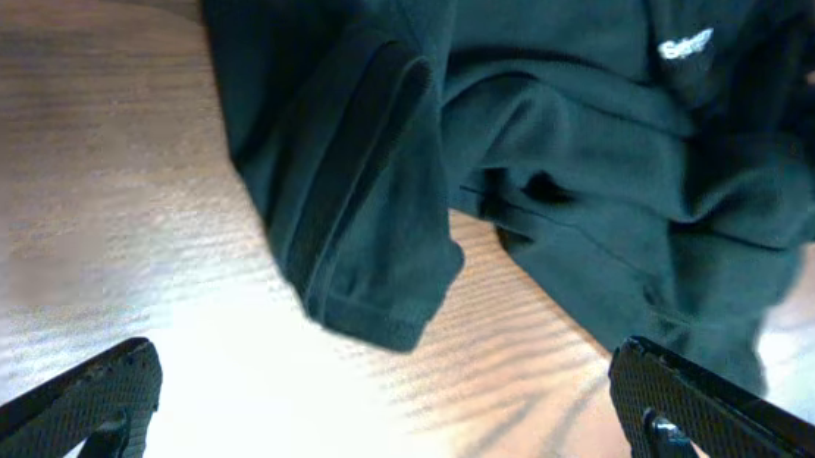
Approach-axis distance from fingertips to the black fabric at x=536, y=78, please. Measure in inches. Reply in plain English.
Close to 5.3 inches.
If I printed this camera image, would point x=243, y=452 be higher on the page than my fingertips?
No.
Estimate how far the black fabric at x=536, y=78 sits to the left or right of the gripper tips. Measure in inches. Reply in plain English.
2.5 inches right or so.
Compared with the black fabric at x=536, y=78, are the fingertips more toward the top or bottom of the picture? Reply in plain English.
The fingertips are closer to the bottom edge than the black fabric at x=536, y=78.
